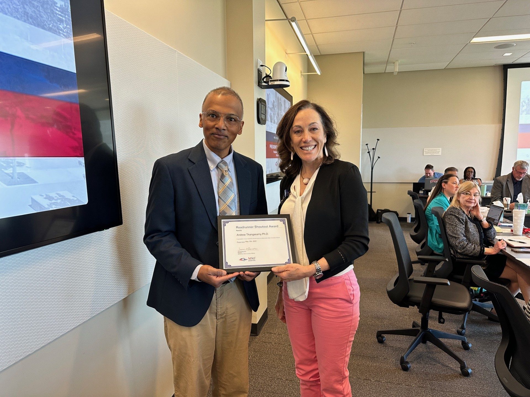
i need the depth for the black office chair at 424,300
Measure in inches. 85
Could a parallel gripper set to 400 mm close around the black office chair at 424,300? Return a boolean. False
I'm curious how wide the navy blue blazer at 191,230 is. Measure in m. 0.42
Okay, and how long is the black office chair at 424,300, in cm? 101
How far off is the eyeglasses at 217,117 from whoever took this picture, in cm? 143
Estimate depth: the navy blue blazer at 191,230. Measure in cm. 140
